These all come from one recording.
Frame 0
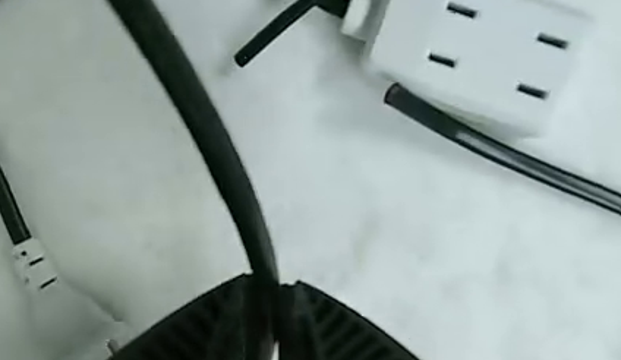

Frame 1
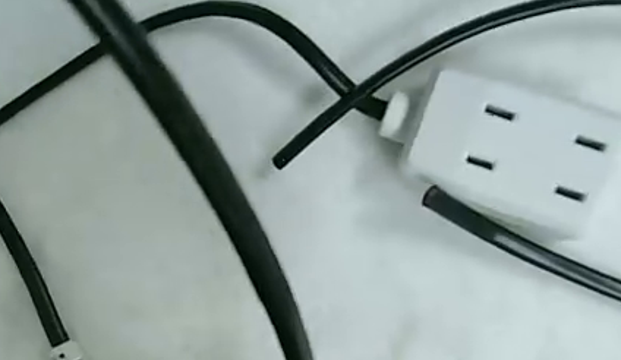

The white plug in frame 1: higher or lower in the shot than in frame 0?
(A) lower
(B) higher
A
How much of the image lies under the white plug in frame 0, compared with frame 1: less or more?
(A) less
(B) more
B
